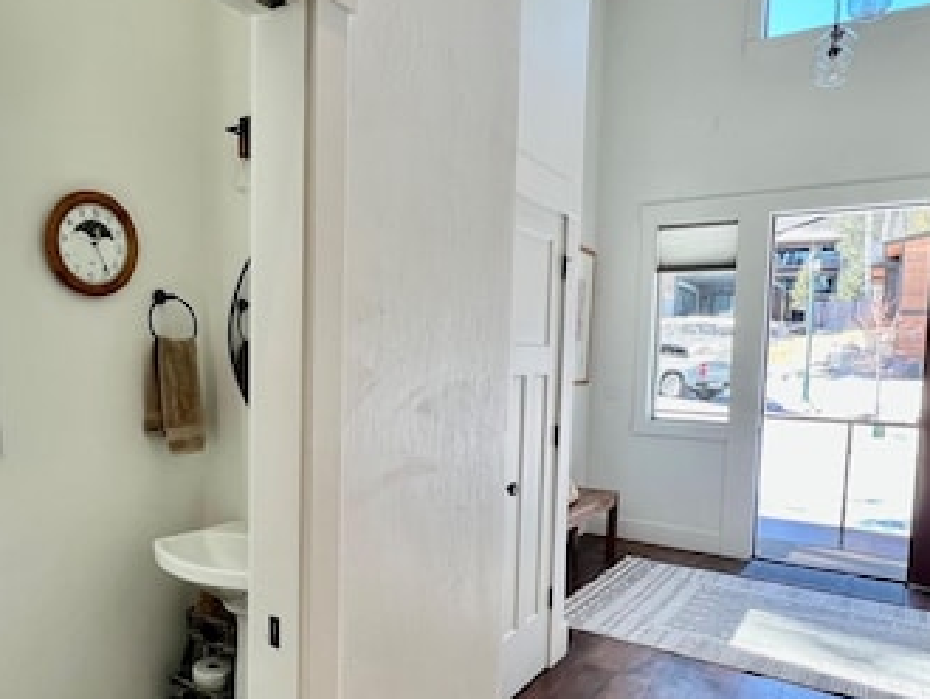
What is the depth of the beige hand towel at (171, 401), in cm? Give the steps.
Edge pixels: (175, 336), (175, 452)
Physical span ~ 36.6 cm
Span in the image = 452 - 336 = 116 px
Focal length ~ 730 px
Depth = focal length * physical span / span in the image = 730 * 36.6 / 116 = 230.3 cm
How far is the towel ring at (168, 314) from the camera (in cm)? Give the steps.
Edge pixels: (146, 321), (199, 321)
Physical span ~ 16.5 cm
Span in the image = 199 - 146 = 53 px
Depth = focal length * physical span / span in the image = 730 * 16.5 / 53 = 227.3 cm
